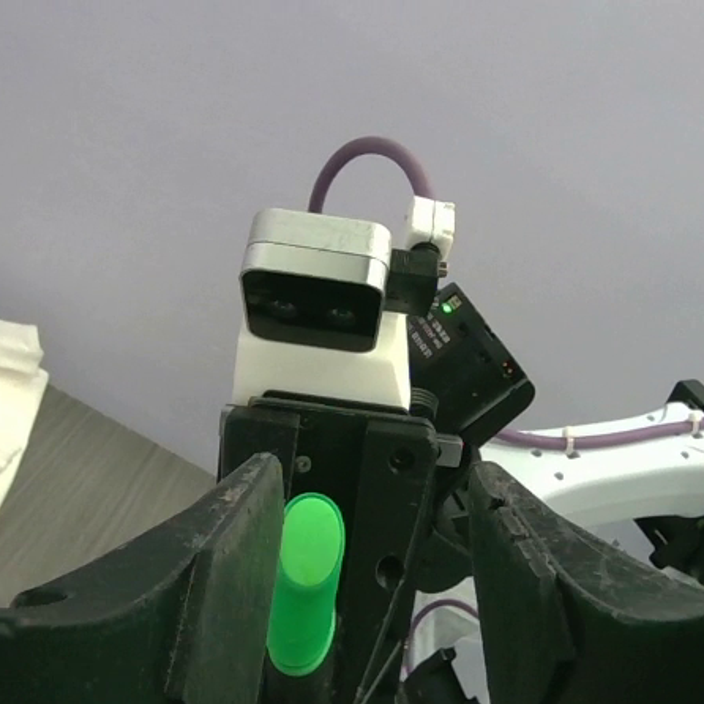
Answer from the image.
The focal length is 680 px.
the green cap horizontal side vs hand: left
